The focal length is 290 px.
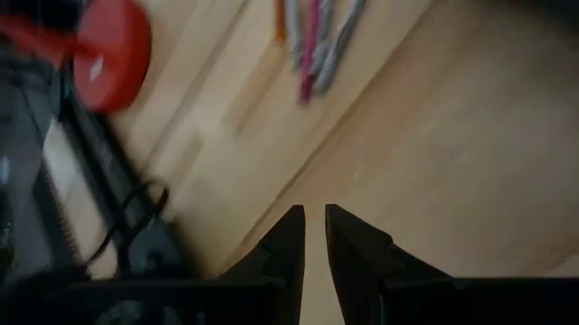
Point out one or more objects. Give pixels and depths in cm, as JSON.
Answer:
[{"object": "crayons", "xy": [313, 34], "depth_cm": 20.7}]

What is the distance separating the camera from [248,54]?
24.7 cm

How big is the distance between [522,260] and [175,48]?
32.7 centimetres

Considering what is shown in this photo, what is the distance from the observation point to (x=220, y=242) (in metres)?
0.258

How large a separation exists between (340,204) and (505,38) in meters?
0.131

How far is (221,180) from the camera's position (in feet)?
0.851

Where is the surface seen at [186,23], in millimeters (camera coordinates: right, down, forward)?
(-105, -143, 292)

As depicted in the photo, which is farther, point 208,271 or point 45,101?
point 45,101

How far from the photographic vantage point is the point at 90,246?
1.140 feet

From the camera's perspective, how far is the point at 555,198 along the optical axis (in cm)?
14.0

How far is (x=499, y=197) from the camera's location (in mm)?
151

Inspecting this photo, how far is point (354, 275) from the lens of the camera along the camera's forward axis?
74mm

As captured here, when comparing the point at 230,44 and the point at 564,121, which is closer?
the point at 564,121

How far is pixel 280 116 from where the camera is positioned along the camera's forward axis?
22.7cm

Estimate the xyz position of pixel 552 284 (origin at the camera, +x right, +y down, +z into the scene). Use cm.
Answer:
(3.1, 1.4, 3.5)

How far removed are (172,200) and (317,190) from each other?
16.5 centimetres

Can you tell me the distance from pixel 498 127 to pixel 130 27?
0.351 m

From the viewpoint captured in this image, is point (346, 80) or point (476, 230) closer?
point (476, 230)
